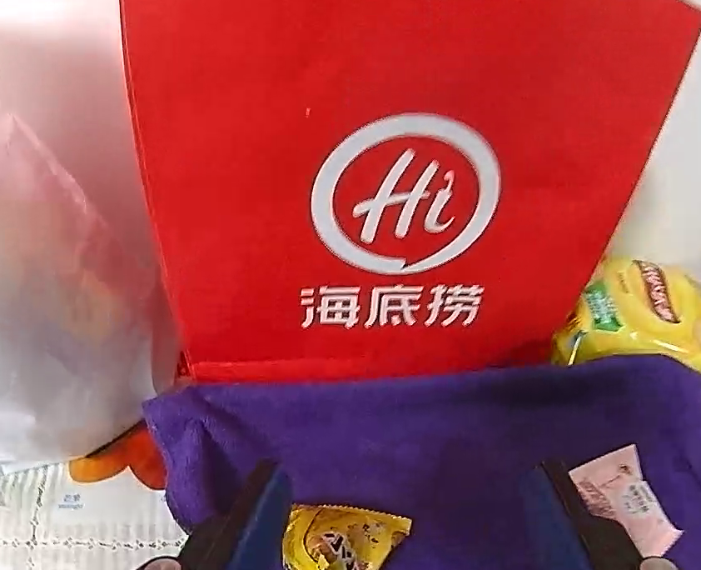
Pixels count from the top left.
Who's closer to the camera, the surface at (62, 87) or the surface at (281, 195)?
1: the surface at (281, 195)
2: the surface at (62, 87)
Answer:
1: the surface at (281, 195)
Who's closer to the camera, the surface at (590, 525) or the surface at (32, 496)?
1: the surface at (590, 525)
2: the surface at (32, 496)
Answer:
1: the surface at (590, 525)
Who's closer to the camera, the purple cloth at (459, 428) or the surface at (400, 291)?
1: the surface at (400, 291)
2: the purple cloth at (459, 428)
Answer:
1: the surface at (400, 291)
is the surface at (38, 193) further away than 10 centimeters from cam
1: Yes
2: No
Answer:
1: Yes
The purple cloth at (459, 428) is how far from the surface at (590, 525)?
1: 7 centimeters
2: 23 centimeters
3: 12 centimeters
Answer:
2: 23 centimeters
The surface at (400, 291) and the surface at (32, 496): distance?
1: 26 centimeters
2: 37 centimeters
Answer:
1: 26 centimeters
